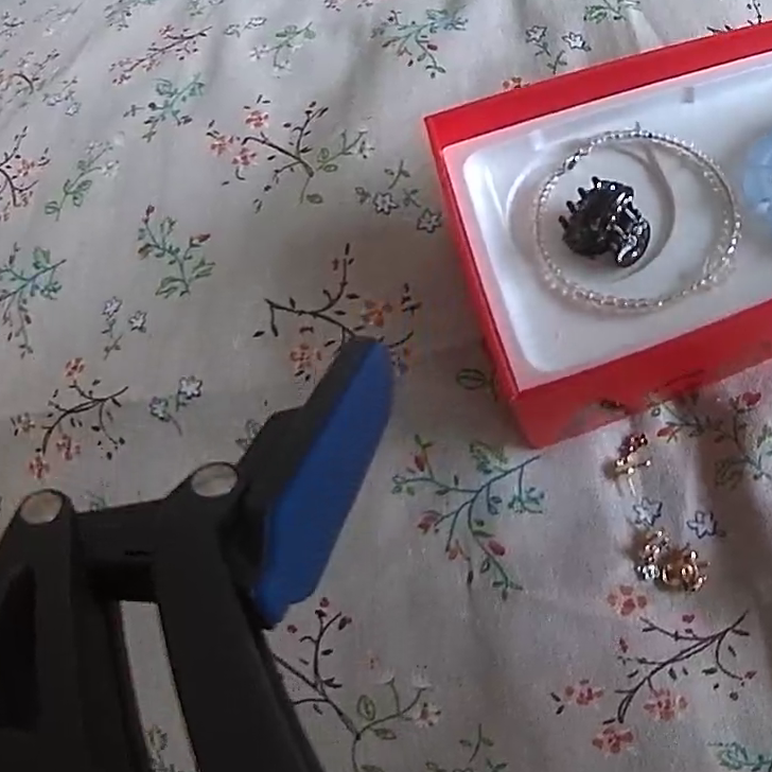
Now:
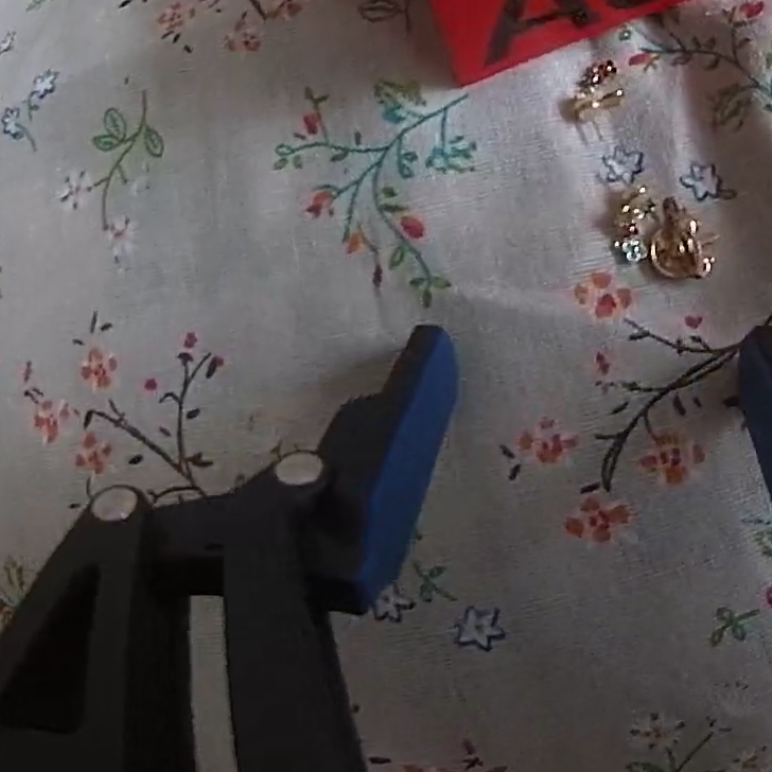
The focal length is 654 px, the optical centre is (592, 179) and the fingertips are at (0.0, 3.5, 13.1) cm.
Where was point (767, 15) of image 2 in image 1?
[762, 404]
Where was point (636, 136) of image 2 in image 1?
[658, 490]
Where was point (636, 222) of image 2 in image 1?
[653, 555]
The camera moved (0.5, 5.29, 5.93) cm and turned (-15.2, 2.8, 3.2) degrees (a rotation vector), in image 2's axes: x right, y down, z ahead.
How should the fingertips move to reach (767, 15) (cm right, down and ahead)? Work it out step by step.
In image 1: (762, 404)
Lens distortion: too large to triangulate
Depth ≈ 14.5 cm
Right of the camera ≈ 4.1 cm
Down from the camera ≈ -3.8 cm
From the fingertips = (right, down, depth) - fingertips = (4.1, -3.8, 14.5) - (0.0, 3.5, 13.1) = (4.1, -7.3, 1.4) cm
Is that point where the fingertips would close? no
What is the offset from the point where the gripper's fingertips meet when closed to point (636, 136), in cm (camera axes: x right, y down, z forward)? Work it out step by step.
In image 1: (658, 490)
Lens distortion: too large to triangulate
Depth ≈ 14.3 cm
Right of the camera = (x - centre x) × depth / focal length = (636 - 592) × 14.3 / 654 = 1.0 cm
Down from the camera = (y - centre y) × depth / focal length = (136 - 179) × 14.3 / 654 = -0.9 cm
From the fingertips = (right, down, depth) - fingertips = (1.0, -0.9, 14.3) - (0.0, 3.5, 13.1) = (1.0, -4.4, 1.2) cm
Is that point where the fingertips would close? no
